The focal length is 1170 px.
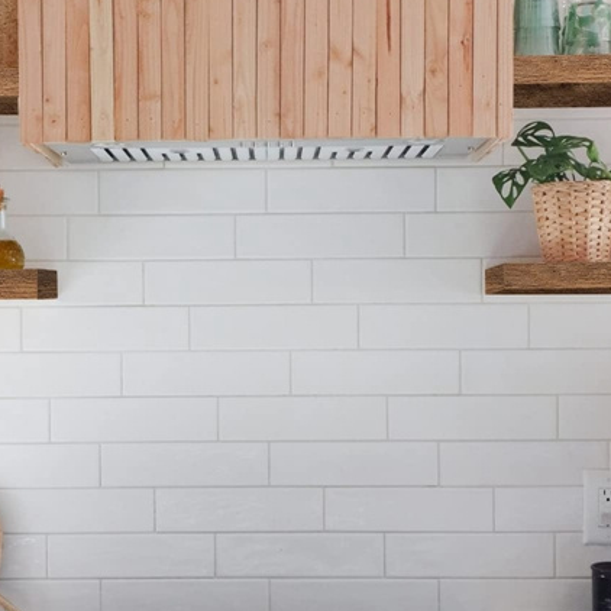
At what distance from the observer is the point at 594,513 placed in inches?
93.3

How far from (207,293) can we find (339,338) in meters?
0.28

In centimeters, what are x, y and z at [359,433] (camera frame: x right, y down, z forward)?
(11, 26, 236)

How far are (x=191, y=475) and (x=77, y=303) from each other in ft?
1.37

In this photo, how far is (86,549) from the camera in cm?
235

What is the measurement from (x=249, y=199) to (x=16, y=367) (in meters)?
0.58

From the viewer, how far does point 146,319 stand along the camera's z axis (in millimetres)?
2345

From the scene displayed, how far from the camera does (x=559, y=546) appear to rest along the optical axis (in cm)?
237

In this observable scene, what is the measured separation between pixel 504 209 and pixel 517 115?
7.6 inches

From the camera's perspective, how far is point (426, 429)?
236cm

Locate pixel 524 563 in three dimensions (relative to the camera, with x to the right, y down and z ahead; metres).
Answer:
(0.44, 0.51, 2.37)

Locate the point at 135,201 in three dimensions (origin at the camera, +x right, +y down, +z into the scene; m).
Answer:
(-0.34, -0.21, 2.34)

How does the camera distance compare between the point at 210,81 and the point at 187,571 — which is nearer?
the point at 210,81

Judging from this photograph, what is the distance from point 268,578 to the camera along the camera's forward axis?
2361 millimetres

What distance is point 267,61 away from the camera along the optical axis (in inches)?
73.0

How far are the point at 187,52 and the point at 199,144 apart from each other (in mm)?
147

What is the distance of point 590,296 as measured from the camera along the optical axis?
2.37 metres

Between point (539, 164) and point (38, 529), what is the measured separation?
1.21 metres

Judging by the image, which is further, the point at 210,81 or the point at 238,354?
the point at 238,354

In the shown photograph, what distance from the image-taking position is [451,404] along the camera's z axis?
236 cm

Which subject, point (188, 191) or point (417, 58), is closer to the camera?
point (417, 58)
